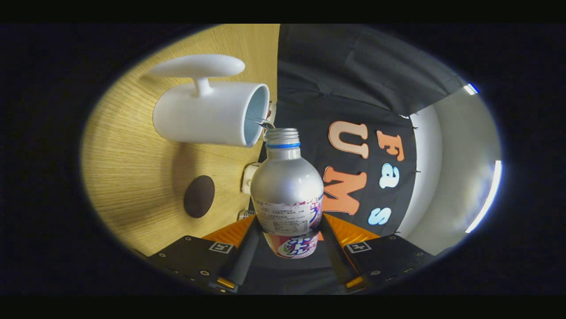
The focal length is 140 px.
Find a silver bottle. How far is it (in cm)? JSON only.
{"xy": [287, 181], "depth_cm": 10.0}
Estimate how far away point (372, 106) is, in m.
0.817
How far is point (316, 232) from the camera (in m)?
0.125
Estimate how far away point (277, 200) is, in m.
0.100
